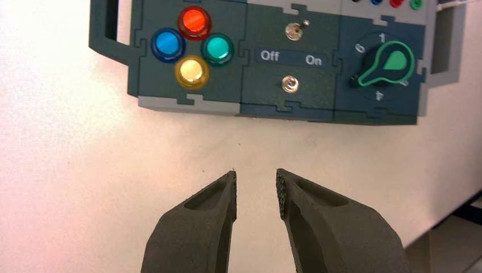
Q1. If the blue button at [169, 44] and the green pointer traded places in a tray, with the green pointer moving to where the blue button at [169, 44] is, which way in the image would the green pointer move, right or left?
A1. Left.

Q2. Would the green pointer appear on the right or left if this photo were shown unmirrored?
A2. Right.

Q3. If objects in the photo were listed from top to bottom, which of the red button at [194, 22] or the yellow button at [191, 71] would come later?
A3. The yellow button.

